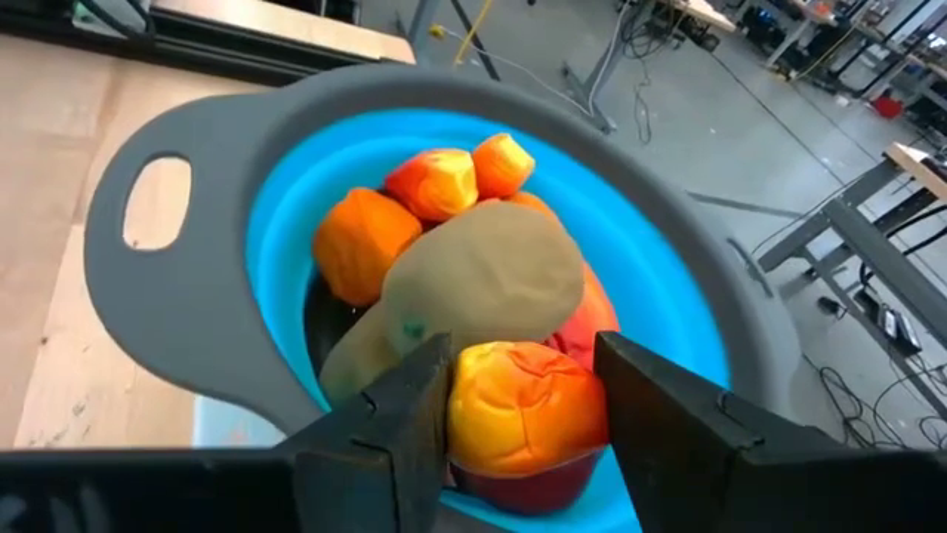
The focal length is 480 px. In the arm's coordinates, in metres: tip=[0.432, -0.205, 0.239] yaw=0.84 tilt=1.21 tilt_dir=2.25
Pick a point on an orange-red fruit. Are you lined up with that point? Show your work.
Orange-red fruit: pixel (527, 407)
Where the gripper would land, going straight down: (493, 385)
Offset right in the picture ≈ -0.004 m
Offset up in the picture ≈ -0.020 m
Picture right, in the arm's axes = (cos(yaw), sin(yaw)) = (cos(0.84), sin(0.84)) = (0.667, 0.745)
Picture up, in the arm's axes = (-sin(yaw), cos(yaw)) = (-0.745, 0.667)
Move = offset right × picture right + offset up × picture up = -0.004 × (0.667, 0.745) + (-0.020) × (-0.745, 0.667) = (0.012, -0.016) m
Goal = tip + move = (0.432, -0.205) + (0.012, -0.016) = (0.444, -0.221) m
Distance to move = √(0.012² + (-0.016)²) = 0.02000 m
Lined up (within 0.02 m)? 0.02000 ≥ 0.02, so no
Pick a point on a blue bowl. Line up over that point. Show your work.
Blue bowl: pixel (193, 282)
Where the gripper would land, going straight down: (493, 385)
Offset right in the picture ≈ -0.073 m
Offset up in the picture ≈ 0.006 m
Picture right, in the arm's axes = (cos(yaw), sin(yaw)) = (cos(0.84), sin(0.84)) = (0.667, 0.745)
Picture up, in the arm's axes = (-sin(yaw), cos(yaw)) = (-0.745, 0.667)
Move = offset right × picture right + offset up × picture up = -0.073 × (0.667, 0.745) + 0.006 × (-0.745, 0.667) = (-0.053, -0.050) m
Goal = tip + move = (0.432, -0.205) + (-0.053, -0.050) = (0.379, -0.255) m
Distance to move = √((-0.053)² + (-0.050)²) = 0.073 m
Lined up already (within 0.02 m)? 0.073 ≥ 0.02, so no
